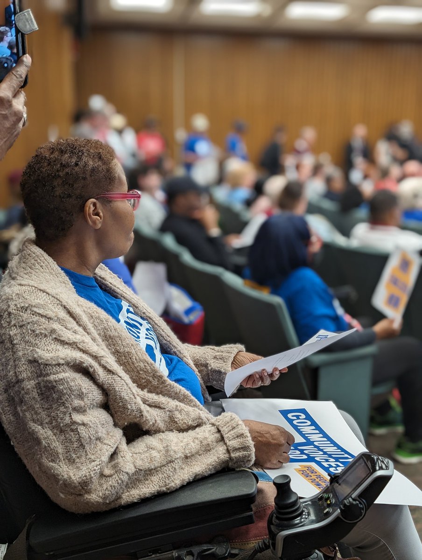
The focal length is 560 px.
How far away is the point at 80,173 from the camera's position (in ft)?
3.53

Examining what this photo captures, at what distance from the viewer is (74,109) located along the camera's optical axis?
39.4ft

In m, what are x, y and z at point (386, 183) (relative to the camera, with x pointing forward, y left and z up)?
(6.34, -1.99, 1.09)

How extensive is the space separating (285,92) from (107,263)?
12868 mm

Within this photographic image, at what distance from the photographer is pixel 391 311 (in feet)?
7.86

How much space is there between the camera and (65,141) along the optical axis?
1.09 meters

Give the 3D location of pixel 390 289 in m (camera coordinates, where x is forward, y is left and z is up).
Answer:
(2.43, -0.78, -0.04)

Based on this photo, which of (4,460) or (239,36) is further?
(239,36)

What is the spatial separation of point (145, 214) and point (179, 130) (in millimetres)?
9359

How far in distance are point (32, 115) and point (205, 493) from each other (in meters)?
4.65

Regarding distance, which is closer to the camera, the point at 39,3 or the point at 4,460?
the point at 4,460

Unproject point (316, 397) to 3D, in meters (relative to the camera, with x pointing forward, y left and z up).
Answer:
(2.10, -0.39, -0.44)

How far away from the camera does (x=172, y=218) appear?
356cm

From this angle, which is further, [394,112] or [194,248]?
[394,112]

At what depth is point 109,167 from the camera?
43.7 inches

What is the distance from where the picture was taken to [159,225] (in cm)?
430

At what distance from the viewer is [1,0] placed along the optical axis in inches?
43.0

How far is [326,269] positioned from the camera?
3.64 meters

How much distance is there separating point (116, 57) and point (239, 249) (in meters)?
10.1

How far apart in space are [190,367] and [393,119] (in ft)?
47.3

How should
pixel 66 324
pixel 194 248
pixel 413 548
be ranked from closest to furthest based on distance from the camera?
1. pixel 66 324
2. pixel 413 548
3. pixel 194 248

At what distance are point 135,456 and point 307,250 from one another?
143 centimetres

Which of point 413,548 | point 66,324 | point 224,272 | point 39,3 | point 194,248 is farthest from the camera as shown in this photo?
point 39,3
